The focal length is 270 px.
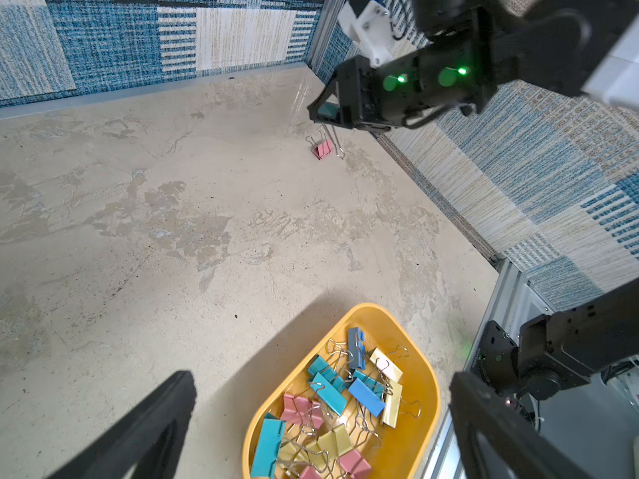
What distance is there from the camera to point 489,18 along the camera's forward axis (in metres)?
0.216

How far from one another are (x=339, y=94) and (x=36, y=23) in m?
0.395

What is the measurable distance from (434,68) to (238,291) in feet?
1.109

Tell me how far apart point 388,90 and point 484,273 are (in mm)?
498

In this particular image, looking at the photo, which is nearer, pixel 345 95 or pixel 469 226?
pixel 345 95

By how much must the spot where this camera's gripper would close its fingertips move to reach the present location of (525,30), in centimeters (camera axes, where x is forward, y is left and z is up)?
(10.0, -15.5, 19.7)

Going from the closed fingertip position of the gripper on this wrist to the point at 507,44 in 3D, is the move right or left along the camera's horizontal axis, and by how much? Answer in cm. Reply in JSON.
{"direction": "right", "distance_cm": 14.8}

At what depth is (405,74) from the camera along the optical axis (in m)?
0.268

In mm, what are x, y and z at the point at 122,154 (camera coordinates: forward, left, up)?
(400, 290, 118)

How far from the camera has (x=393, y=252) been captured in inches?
20.73

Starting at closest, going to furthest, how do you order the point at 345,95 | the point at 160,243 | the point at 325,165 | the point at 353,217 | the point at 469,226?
the point at 345,95
the point at 160,243
the point at 353,217
the point at 325,165
the point at 469,226

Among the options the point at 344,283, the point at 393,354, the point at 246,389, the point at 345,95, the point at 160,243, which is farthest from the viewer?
the point at 344,283

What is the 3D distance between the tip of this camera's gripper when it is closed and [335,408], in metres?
0.283

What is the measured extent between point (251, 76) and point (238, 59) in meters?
0.051

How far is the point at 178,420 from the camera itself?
86 millimetres

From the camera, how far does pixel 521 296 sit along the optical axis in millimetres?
616

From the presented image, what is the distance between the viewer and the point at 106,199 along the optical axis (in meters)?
0.363

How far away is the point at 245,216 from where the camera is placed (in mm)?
433

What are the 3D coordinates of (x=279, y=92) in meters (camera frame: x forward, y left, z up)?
(0.611, 0.091, 0.318)

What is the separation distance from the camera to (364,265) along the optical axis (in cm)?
48.3

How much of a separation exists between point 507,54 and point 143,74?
1.821 feet

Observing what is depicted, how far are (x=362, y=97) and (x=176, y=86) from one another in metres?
0.414

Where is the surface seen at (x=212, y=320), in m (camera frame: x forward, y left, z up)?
(0.348, 0.136, -0.096)

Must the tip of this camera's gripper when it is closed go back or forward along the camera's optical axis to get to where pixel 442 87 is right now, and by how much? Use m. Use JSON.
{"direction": "forward", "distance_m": 0.151}

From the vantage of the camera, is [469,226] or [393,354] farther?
[469,226]

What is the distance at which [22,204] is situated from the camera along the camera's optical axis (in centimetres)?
32.4

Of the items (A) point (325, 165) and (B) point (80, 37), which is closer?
(B) point (80, 37)
